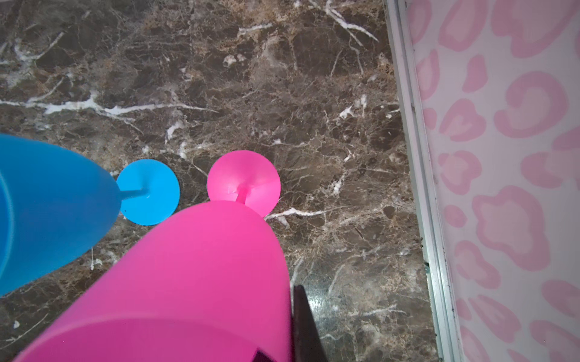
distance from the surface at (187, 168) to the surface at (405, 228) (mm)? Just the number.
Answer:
294
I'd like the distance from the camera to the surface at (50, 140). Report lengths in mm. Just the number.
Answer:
237
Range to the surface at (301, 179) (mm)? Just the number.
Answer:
261
